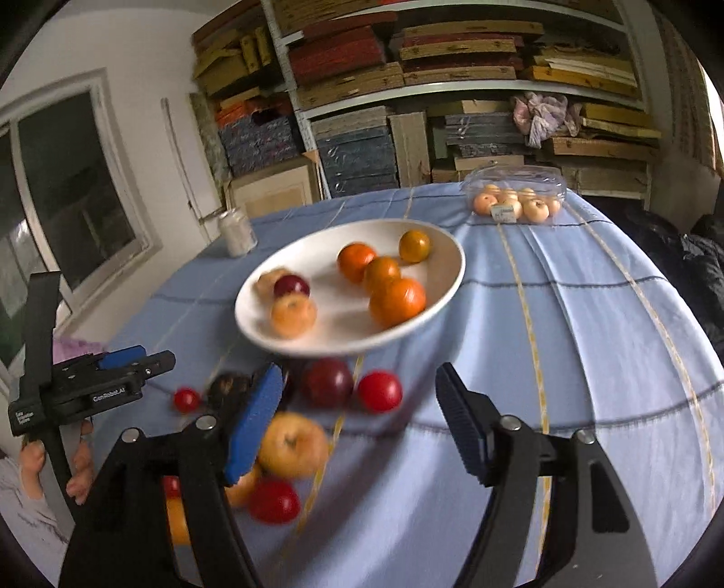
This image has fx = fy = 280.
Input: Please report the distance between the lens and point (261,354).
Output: In camera coordinates, point (261,354) has a depth of 277 millimeters.
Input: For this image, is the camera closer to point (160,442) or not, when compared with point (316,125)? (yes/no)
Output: yes
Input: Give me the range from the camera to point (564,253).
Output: Seen from the camera, point (564,253) lies at a depth of 285 millimeters.
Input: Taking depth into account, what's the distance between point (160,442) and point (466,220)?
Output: The 3D distance between point (160,442) and point (466,220) comes to 463 millimeters.
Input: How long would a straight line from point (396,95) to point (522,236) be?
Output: From point (396,95) to point (522,236) it is 1117 millimeters.
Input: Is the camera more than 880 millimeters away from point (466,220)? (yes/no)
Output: no
